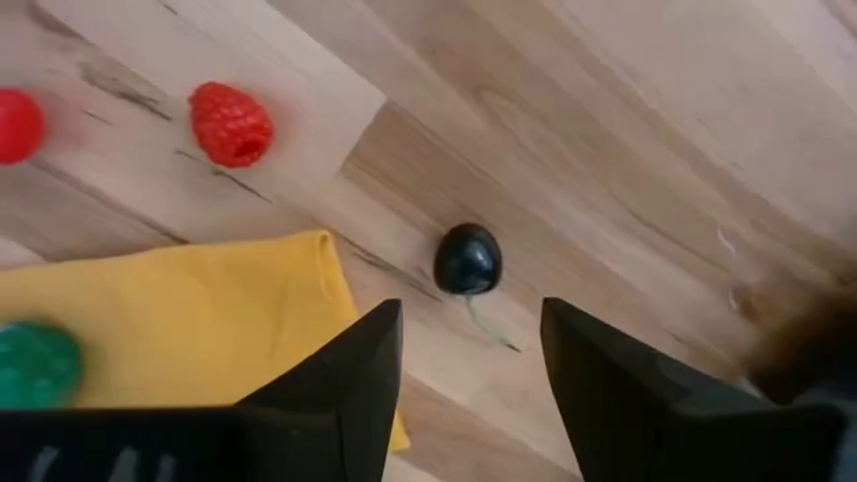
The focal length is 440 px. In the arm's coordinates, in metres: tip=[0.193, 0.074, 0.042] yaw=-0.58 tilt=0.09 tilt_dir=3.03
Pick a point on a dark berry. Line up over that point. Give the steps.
Dark berry: pixel (469, 259)
Where the gripper would land: (477, 249)
Offset right in the picture ≈ -0.003 m
Offset up in the picture ≈ -0.003 m
Picture right, in the arm's axes = (cos(yaw), sin(yaw)) = (cos(-0.58), sin(-0.58)) = (0.836, -0.548)
Picture up, in the arm's axes = (-sin(yaw), cos(yaw)) = (0.548, 0.836)
Move = offset right × picture right + offset up × picture up = -0.003 × (0.836, -0.548) + (-0.003) × (0.548, 0.836) = (-0.004, -0.001) m
Goal = tip + move = (0.193, 0.074) + (-0.004, -0.001) = (0.189, 0.073) m
Distance to move = √((-0.004)² + (-0.001)²) = 0.004 m
Lined up already (within 0.02 m)? 0.004 < 0.02, so yes
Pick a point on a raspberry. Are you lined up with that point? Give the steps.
Raspberry: pixel (230, 122)
Where the gripper would land: (477, 249)
Offset right in the picture ≈ -0.075 m
Offset up in the picture ≈ 0.042 m
Picture right, in the arm's axes = (cos(yaw), sin(yaw)) = (cos(-0.58), sin(-0.58)) = (0.836, -0.548)
Picture up, in the arm's axes = (-sin(yaw), cos(yaw)) = (0.548, 0.836)
Move = offset right × picture right + offset up × picture up = -0.075 × (0.836, -0.548) + 0.042 × (0.548, 0.836) = (-0.040, 0.076) m
Goal = tip + move = (0.193, 0.074) + (-0.040, 0.076) = (0.153, 0.150) m
Distance to move = √((-0.040)² + 0.076²) = 0.086 m
Lined up (within 0.02 m)? 0.086 ≥ 0.02, so no
